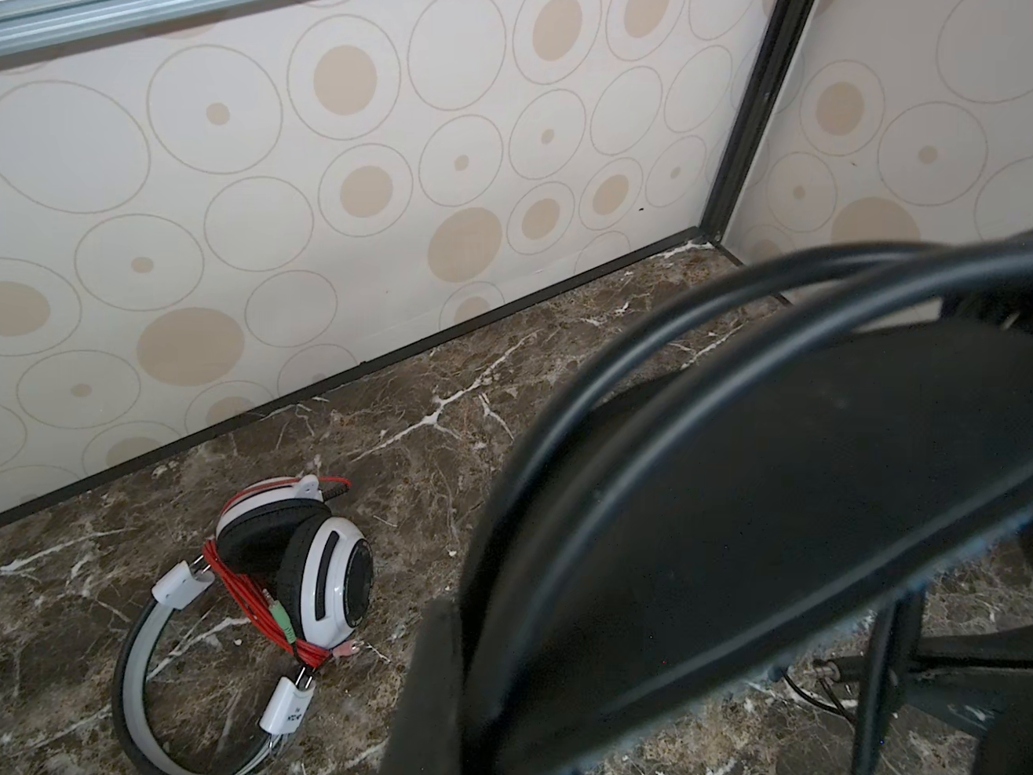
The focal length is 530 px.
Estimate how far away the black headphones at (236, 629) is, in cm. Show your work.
Real span ≈ 16.0 cm
Opposite edges: (156, 581), (313, 676)
Span in pixels = √((313 − 156)² + (676 − 581)²) = 184 px
Depth = focal length × real span / span in pixels = 530 × 16.0 / 184 = 46.1 cm
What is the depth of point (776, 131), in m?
0.722
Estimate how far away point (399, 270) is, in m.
0.646
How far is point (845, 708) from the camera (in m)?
0.069
